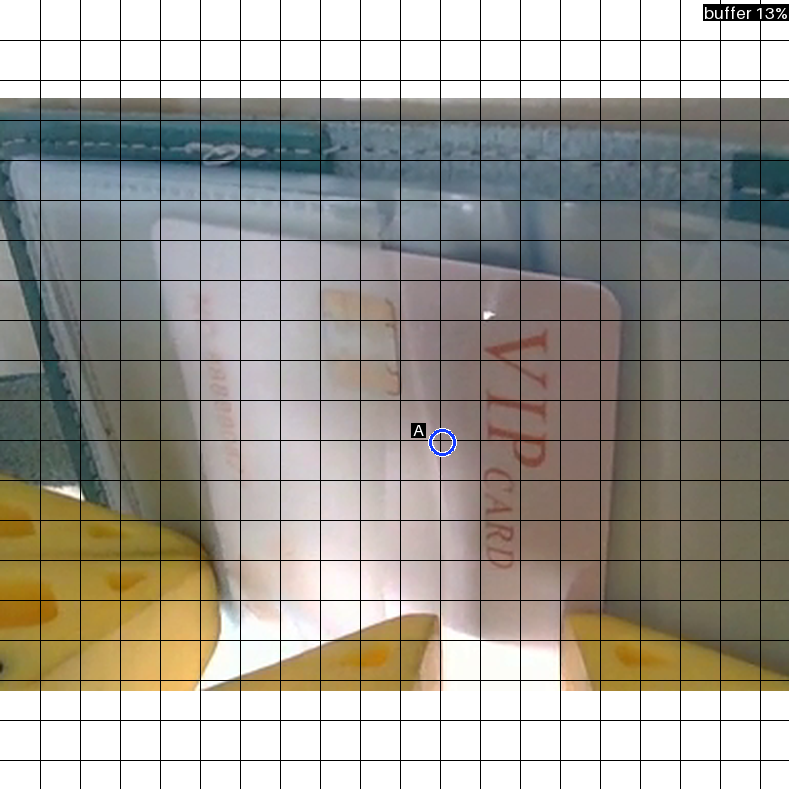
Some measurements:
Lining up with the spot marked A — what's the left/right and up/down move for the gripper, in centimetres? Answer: Left: 0.7 cm, up: 2.5 cm.
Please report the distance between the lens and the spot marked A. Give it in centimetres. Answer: Roughly 8.7 cm.
